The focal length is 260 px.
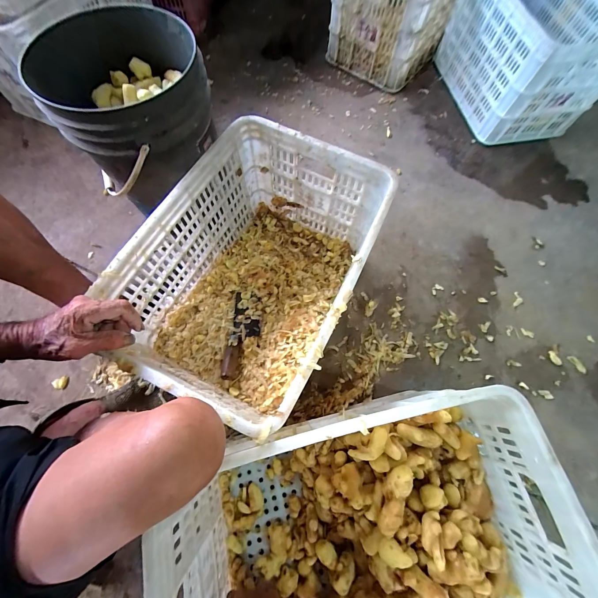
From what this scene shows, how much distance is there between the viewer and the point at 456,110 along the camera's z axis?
0.986 meters

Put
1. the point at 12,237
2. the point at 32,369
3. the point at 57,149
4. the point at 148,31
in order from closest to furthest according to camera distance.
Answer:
the point at 12,237 → the point at 148,31 → the point at 32,369 → the point at 57,149

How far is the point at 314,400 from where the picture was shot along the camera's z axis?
24.21 inches

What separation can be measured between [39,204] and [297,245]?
81.4cm

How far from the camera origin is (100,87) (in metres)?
0.583

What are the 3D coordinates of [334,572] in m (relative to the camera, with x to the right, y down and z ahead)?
(0.063, 0.485, 0.465)

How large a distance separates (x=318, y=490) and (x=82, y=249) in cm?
86.8

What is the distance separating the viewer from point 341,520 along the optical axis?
49.4 centimetres

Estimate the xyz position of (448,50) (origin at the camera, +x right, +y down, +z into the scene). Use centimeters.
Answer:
(58.5, -97.1, 102.3)

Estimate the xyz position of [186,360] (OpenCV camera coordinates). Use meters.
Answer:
(-0.242, 0.132, 0.564)

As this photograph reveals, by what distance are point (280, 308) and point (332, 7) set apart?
104.2cm

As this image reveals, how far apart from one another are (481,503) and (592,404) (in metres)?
0.464

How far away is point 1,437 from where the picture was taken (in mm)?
278

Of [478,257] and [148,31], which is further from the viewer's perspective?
[478,257]

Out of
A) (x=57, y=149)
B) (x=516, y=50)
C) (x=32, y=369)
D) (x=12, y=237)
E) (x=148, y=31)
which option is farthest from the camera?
(x=57, y=149)

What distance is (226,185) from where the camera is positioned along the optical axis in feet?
1.938

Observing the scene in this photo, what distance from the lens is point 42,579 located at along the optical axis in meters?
0.219

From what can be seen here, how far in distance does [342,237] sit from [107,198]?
2.441ft

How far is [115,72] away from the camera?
0.576 meters

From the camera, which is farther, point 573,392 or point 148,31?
point 573,392

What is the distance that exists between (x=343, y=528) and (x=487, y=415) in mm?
338

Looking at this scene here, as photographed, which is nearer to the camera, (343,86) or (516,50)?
(516,50)

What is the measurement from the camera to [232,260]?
2.263ft
